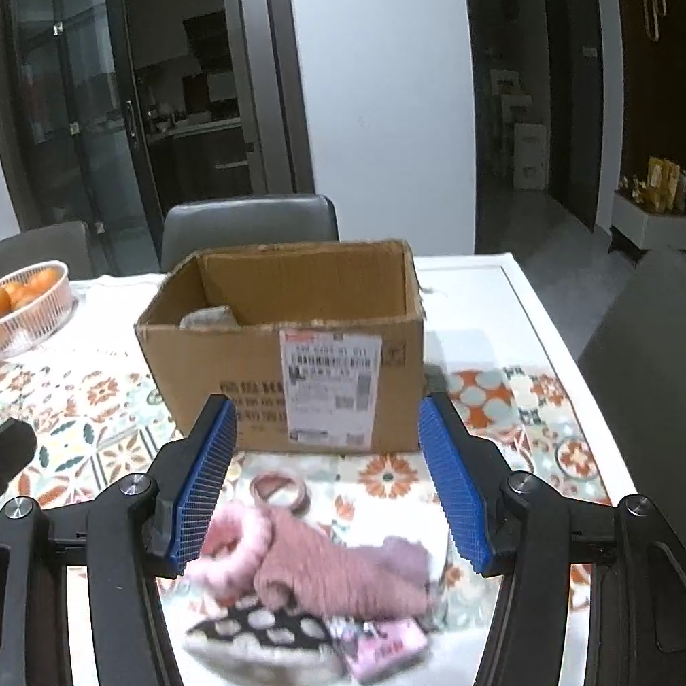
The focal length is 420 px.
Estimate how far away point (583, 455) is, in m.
0.314
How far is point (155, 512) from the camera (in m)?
0.071
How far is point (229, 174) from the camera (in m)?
3.418
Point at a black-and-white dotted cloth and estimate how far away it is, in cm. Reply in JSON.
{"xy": [260, 636], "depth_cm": 18.4}
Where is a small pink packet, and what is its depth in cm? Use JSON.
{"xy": [389, 650], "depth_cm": 18.5}
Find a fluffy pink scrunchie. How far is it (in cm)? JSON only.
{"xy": [229, 555], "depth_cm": 25.2}
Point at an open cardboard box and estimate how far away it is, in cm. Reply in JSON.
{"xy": [294, 340], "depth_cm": 29.9}
